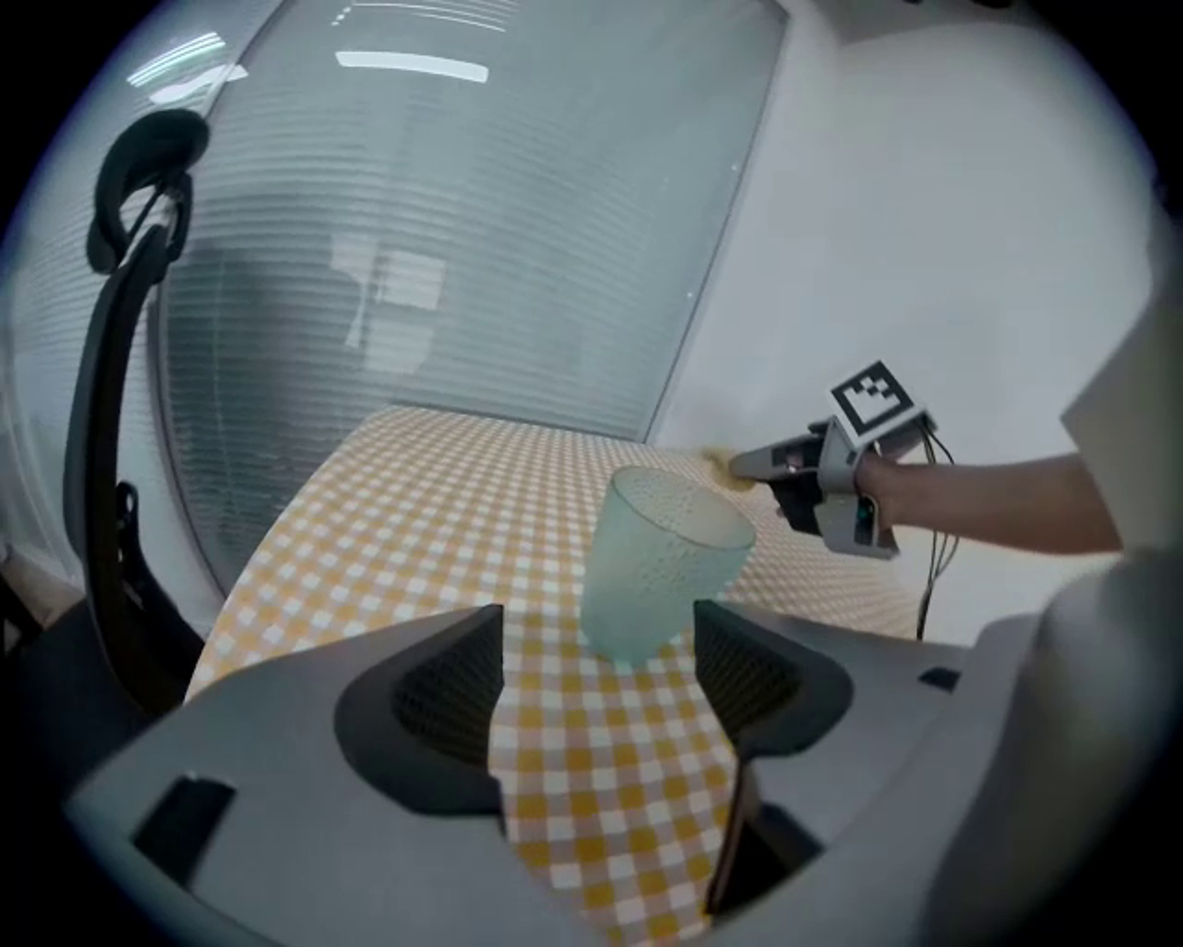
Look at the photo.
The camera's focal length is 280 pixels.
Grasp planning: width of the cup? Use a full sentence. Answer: The span of the cup from edge to edge is 2.4 inches.
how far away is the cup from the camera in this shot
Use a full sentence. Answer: The camera's distance to the cup comes out to 4.2 inches.
